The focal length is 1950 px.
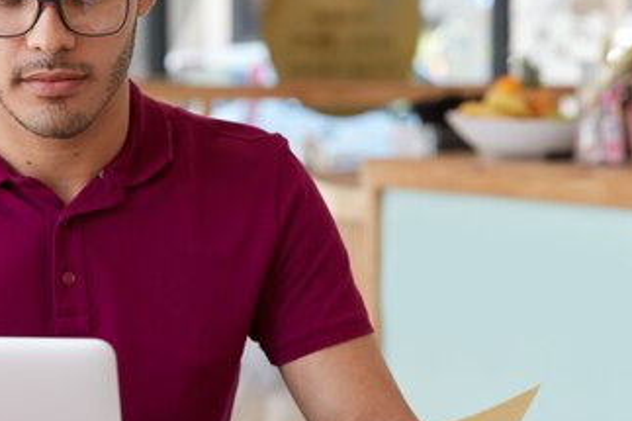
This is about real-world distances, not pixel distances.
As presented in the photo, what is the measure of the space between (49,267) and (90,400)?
1.85ft

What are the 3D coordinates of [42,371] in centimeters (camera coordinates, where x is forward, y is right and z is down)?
(128, -18, 11)

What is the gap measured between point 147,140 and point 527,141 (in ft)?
6.75

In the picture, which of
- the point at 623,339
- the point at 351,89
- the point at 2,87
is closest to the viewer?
the point at 2,87

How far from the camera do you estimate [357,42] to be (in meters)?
7.72

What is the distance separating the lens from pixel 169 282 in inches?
73.6

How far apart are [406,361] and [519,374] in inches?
13.3

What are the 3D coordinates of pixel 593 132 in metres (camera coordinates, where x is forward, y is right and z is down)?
(3.75, 0.53, -0.15)

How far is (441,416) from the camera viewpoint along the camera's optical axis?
146 inches

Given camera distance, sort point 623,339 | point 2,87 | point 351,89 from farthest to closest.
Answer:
point 351,89 → point 623,339 → point 2,87

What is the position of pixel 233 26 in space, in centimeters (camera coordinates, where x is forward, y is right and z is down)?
(762, -32, -72)

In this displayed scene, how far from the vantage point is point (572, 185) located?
345 cm

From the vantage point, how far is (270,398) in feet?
18.6

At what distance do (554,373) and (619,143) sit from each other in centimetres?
51

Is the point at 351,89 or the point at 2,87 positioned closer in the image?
the point at 2,87

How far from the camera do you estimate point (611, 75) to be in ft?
12.3

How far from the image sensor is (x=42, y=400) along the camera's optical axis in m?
1.29

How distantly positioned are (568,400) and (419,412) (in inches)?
16.6

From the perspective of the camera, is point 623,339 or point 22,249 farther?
point 623,339

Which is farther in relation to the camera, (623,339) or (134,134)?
(623,339)

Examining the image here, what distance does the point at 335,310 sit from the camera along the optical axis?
194 centimetres

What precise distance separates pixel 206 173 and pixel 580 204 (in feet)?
5.30

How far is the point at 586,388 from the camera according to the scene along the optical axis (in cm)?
339
